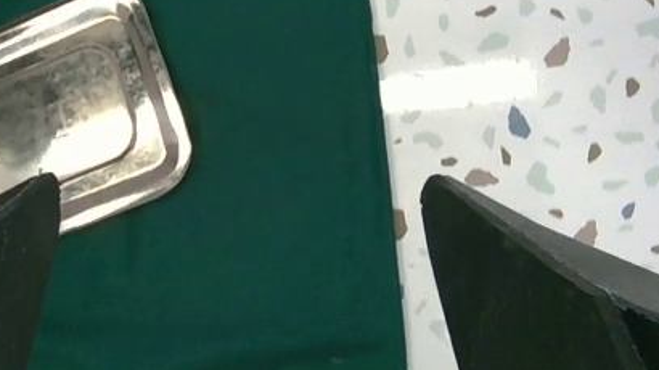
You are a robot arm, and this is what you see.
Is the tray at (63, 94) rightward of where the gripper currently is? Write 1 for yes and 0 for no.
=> 0
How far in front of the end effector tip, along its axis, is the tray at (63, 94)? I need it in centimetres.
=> Roughly 23.2cm.
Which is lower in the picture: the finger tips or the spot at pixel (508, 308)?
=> The spot at pixel (508, 308) is lower in the picture.
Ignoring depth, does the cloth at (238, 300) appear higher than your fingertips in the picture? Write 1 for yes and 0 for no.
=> 0.
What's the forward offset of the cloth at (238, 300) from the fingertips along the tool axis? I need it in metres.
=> That'd be 0.097m.
